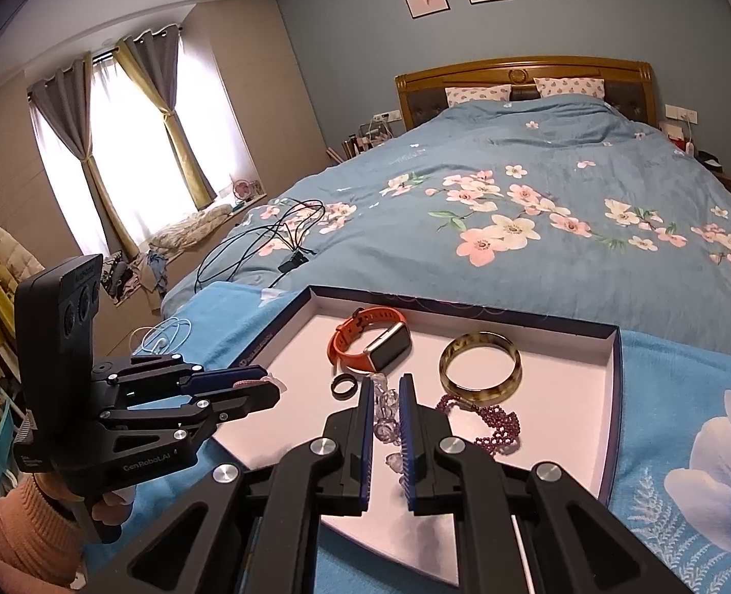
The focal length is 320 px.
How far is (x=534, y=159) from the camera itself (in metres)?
0.78

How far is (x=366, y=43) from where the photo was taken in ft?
6.18

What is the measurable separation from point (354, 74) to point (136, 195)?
1972mm

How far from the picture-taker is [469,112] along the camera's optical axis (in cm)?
152.6

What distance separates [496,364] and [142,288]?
85.41 inches

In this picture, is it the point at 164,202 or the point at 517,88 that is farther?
the point at 164,202

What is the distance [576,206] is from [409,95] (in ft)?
6.27

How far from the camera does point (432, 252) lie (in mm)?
478

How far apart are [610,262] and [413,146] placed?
1.17 meters

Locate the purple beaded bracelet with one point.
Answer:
(490, 421)

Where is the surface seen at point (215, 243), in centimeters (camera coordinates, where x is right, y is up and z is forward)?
(-110.1, 39.6, 209.7)

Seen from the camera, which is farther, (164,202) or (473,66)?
(164,202)

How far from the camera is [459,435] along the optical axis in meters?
0.18

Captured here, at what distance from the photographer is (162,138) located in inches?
74.68

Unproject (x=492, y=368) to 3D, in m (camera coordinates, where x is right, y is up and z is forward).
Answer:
(0.094, -0.053, 0.216)

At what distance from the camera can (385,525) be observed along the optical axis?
0.15m

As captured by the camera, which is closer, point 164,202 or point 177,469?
point 177,469

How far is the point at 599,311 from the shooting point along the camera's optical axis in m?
0.31
